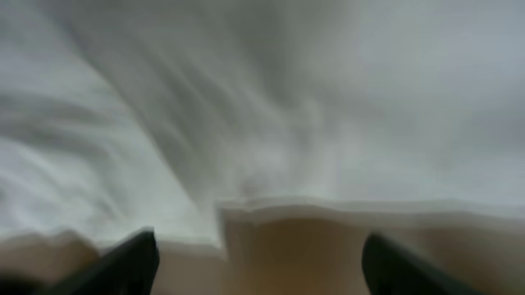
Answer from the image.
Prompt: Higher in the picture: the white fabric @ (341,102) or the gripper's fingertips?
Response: the white fabric @ (341,102)

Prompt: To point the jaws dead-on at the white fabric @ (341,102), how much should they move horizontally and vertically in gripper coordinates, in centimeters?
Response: right by 4.2 centimeters, then up by 3.5 centimeters

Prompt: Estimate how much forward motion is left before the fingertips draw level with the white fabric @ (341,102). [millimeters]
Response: ~62 millimeters

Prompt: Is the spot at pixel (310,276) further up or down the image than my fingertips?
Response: down

